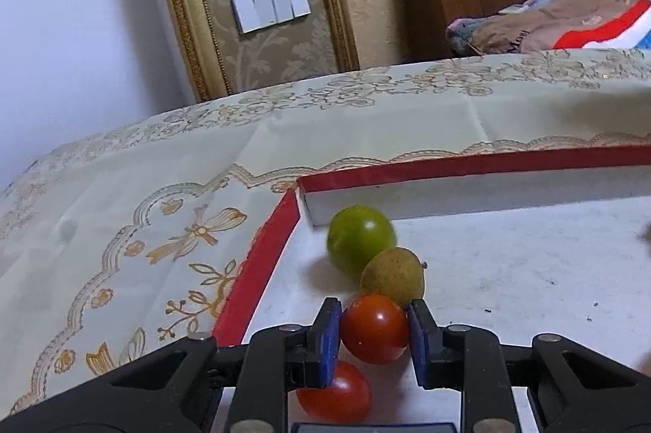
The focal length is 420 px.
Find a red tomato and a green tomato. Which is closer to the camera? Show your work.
Red tomato: at (373, 321), depth ≈ 13.5 cm
Green tomato: at (360, 232), depth ≈ 18.8 cm
Depths: 13.5 < 18.8
Closer to the camera: red tomato
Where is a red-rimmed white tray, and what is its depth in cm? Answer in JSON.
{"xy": [530, 244], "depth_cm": 20.2}
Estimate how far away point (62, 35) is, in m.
0.584
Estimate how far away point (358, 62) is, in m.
1.021
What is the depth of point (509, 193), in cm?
22.3
